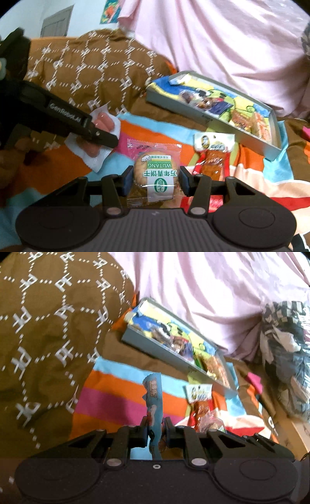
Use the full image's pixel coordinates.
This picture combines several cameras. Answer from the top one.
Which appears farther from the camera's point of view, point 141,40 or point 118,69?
point 141,40

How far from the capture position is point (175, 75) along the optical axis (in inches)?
17.71

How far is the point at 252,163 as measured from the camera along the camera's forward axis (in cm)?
23.1

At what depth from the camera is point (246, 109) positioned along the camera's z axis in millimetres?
392

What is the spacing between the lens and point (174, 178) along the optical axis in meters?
0.122

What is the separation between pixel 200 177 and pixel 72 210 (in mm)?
84

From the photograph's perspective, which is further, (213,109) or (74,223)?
(213,109)

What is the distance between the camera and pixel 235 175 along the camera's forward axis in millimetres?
216

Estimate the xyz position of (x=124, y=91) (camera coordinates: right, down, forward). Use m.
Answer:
(-0.080, -0.109, 0.344)

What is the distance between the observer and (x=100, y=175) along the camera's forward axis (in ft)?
0.705

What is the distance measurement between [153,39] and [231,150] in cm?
51.7

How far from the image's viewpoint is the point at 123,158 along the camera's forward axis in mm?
250

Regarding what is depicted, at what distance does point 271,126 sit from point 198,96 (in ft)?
0.813

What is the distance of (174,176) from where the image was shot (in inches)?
4.84

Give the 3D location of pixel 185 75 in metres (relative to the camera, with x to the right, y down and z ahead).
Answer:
(0.105, -0.217, 0.491)

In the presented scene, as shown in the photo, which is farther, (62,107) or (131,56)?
(131,56)

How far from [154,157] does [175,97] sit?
0.923ft
